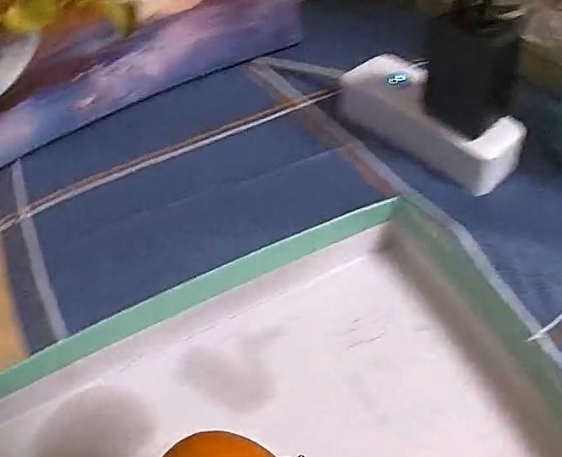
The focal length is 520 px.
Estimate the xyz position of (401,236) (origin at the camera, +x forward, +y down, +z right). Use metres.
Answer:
(0.253, 0.002, 0.059)

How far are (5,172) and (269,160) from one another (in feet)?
0.652

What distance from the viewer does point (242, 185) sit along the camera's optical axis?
30.7 centimetres

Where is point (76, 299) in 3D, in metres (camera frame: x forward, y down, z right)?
(0.253, 0.034, -0.105)

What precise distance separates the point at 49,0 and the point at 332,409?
32.4cm

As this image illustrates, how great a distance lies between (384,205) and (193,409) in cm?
12.9

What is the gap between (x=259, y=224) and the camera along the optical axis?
0.284 m

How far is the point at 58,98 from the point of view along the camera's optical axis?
356 millimetres

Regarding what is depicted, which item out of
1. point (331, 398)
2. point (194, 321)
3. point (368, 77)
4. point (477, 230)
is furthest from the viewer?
point (368, 77)

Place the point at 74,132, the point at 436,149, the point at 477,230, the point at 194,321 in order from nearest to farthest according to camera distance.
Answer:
the point at 194,321 → the point at 477,230 → the point at 436,149 → the point at 74,132

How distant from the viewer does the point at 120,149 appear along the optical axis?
34.6cm

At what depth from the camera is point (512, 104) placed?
36.2cm

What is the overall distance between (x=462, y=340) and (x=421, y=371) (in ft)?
0.083

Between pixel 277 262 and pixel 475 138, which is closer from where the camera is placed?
pixel 277 262

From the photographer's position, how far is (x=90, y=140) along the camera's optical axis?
361mm

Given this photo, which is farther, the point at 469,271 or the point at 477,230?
the point at 477,230

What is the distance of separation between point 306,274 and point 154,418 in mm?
97

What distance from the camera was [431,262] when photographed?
9.38 inches

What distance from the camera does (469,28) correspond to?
244 millimetres

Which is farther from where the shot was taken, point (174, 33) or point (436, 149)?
point (174, 33)

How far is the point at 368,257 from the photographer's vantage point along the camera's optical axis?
260mm

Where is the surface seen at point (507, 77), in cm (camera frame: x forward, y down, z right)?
(26.1, -8.9, 12.4)

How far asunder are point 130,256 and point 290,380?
11.3 cm
